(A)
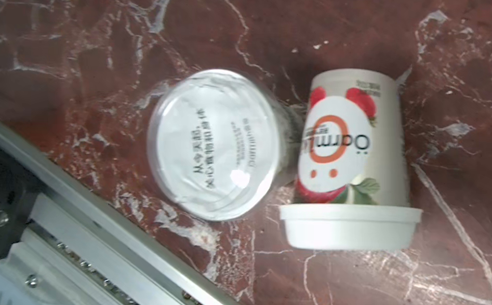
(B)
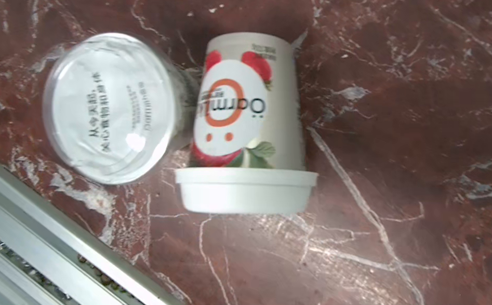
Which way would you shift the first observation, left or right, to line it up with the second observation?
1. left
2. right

1. left

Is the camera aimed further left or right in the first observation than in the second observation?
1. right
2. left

2. left

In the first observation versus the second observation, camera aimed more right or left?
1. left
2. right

1. left

